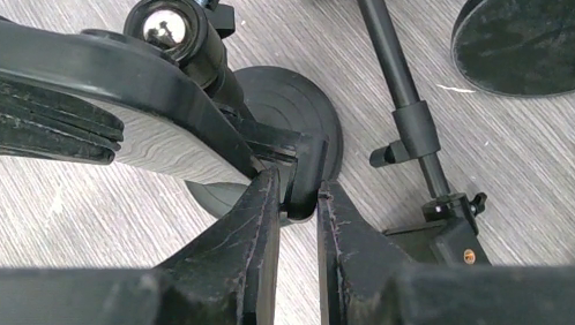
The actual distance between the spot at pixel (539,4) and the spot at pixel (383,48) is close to 0.09 metres.
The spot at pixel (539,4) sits 0.25 metres from the camera.
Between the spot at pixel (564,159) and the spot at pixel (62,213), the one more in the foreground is the spot at pixel (564,159).
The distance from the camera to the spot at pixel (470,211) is 0.29 metres.
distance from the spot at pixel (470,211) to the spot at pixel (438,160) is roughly 0.04 metres
